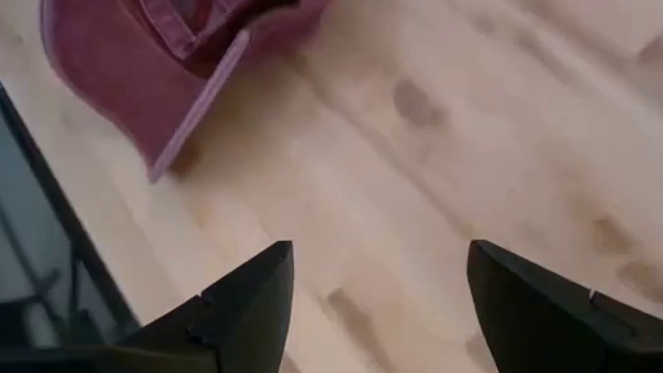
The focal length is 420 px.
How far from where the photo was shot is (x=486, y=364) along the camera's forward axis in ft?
0.644

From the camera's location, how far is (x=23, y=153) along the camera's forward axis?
40.3 centimetres

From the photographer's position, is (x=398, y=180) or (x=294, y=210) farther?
(x=294, y=210)

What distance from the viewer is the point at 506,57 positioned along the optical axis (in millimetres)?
193

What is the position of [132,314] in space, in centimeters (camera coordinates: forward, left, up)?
(32.5, 15.1, -9.7)

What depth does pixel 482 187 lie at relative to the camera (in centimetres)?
19.8

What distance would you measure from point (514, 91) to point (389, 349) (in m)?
0.145

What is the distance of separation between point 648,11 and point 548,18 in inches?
1.48

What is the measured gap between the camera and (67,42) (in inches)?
11.32

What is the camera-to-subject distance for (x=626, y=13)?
6.68 inches

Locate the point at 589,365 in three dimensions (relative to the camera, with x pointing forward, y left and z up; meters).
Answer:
(0.060, -0.038, -0.026)

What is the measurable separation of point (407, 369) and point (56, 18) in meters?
0.306

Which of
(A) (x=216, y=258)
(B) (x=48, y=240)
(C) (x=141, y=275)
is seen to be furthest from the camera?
(B) (x=48, y=240)

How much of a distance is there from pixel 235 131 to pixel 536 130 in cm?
17.9

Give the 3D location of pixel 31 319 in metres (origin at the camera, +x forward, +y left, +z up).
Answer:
(0.397, 0.278, -0.123)

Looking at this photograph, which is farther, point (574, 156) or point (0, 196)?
point (0, 196)

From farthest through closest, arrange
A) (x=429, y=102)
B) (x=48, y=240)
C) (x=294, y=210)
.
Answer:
1. (x=48, y=240)
2. (x=294, y=210)
3. (x=429, y=102)

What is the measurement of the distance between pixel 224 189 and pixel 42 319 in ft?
0.824

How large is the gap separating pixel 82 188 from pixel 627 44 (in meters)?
0.388

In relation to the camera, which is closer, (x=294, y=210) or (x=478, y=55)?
(x=478, y=55)

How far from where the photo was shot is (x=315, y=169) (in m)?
0.244

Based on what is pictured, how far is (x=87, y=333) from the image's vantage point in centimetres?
35.3

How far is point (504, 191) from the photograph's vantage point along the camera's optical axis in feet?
0.633
